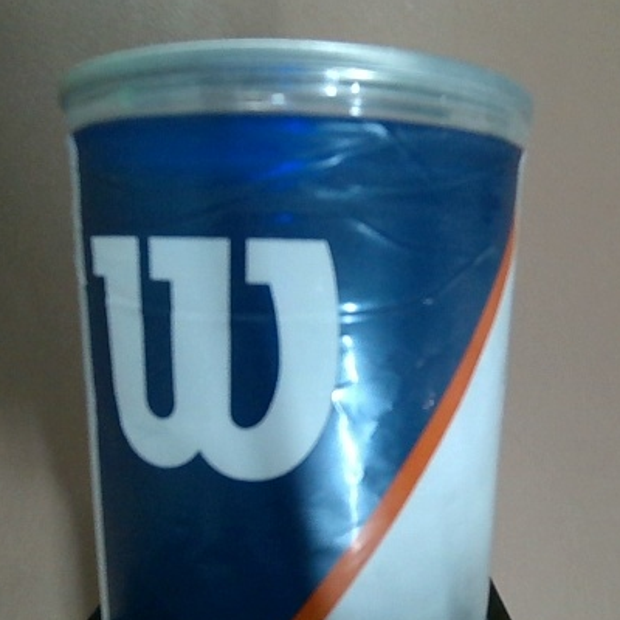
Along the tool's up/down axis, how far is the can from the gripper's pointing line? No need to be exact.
That's 4 in up, gripper frame.
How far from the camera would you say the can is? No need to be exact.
Close to 3 in.
